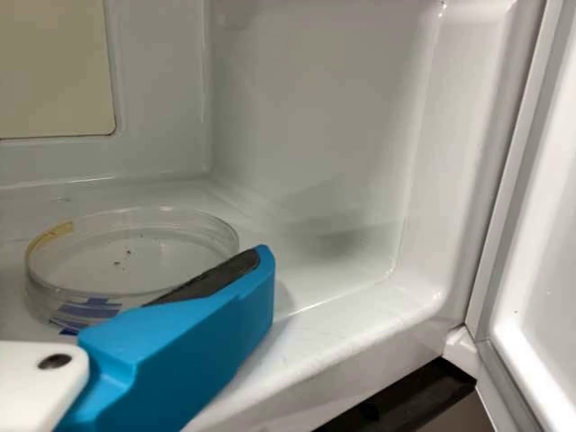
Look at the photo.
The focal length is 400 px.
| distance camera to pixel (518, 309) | 14.7 cm. |
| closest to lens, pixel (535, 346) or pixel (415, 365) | Pixel (535, 346). |
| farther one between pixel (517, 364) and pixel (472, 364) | Pixel (472, 364). |
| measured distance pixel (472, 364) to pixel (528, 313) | 3.4 cm. |
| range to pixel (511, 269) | 14.6 cm. |
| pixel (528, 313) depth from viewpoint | 14.3 cm. |
